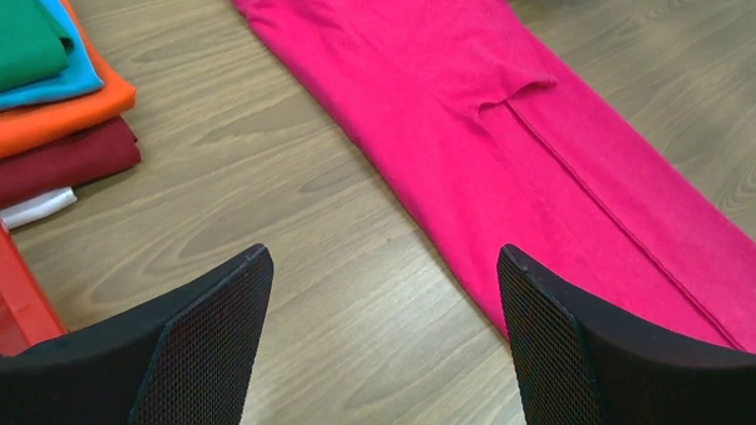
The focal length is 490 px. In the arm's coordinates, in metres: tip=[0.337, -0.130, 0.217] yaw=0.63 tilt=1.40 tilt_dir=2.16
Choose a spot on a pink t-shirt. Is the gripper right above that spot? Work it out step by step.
Pink t-shirt: at (497, 147)
Spot straight below the gripper: (328, 372)
Offset right in the image ≈ 0.133 m
Offset up in the image ≈ 0.190 m
Image right, in the arm's axes = (cos(yaw), sin(yaw)) = (cos(0.63), sin(0.63)) = (0.808, 0.589)
Image up, in the arm's axes = (-sin(yaw), cos(yaw)) = (-0.589, 0.808)
Move = offset right × image right + offset up × image up = 0.133 × (0.808, 0.589) + 0.190 × (-0.589, 0.808) = (-0.004, 0.232) m
Target = tip + move = (0.337, -0.130) + (-0.004, 0.232) = (0.333, 0.102) m
Length of the move = √((-0.004)² + 0.232²) = 0.232 m
Lined up (within 0.02 m)? 0.232 ≥ 0.02, so no
